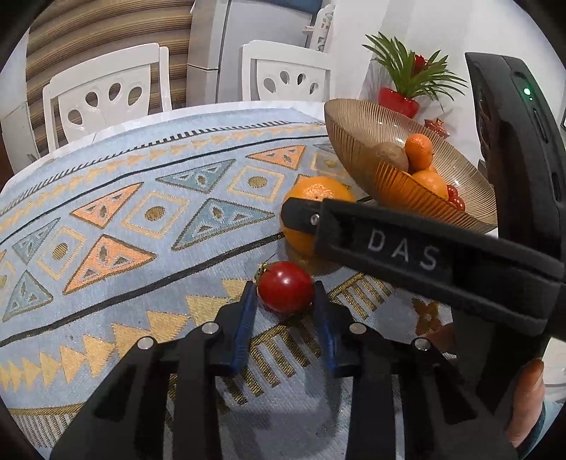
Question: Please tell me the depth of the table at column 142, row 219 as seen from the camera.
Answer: about 153 mm

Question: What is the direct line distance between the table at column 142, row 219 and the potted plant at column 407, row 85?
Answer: about 799 mm

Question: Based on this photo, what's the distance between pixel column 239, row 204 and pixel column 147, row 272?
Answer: about 95 mm

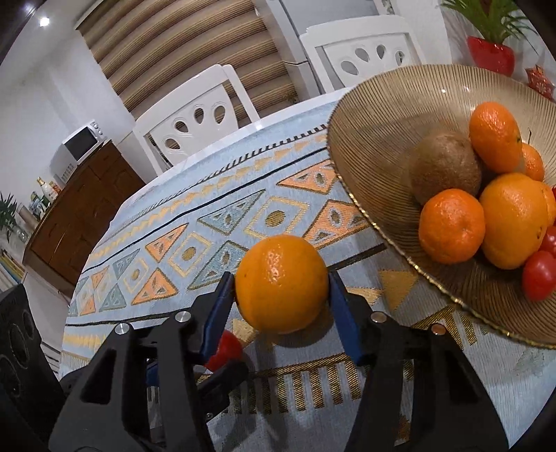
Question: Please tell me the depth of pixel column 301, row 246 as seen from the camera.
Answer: about 107 mm

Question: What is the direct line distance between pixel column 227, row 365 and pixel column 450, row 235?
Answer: about 135 mm

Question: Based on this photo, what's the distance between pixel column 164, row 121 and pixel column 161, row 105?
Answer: about 51 mm

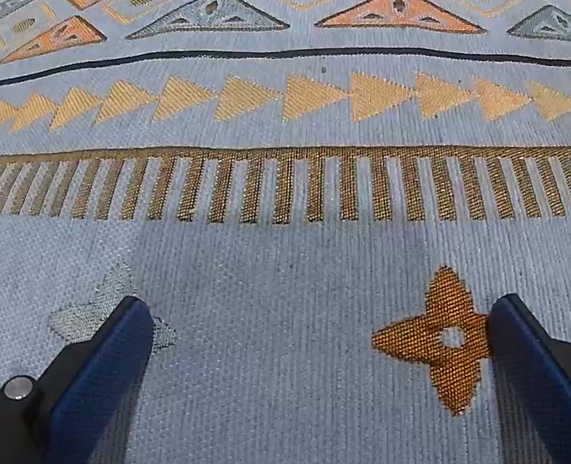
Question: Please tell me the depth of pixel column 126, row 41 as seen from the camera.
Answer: about 193 mm

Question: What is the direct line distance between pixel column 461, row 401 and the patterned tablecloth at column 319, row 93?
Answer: about 125 mm

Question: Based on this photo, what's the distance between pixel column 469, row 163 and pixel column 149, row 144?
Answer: about 120 mm

